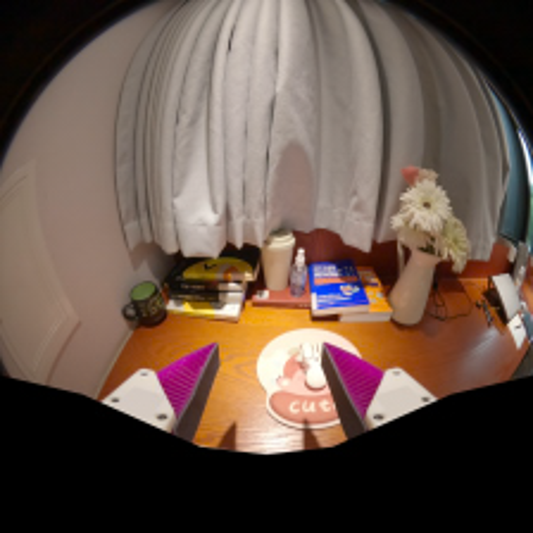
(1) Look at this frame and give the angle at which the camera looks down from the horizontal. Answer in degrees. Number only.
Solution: 32
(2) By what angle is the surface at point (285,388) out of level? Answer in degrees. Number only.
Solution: 15
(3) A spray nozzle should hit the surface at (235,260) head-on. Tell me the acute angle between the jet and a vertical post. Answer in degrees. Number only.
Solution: 4
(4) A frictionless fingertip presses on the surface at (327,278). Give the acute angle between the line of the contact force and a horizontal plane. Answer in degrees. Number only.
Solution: 82
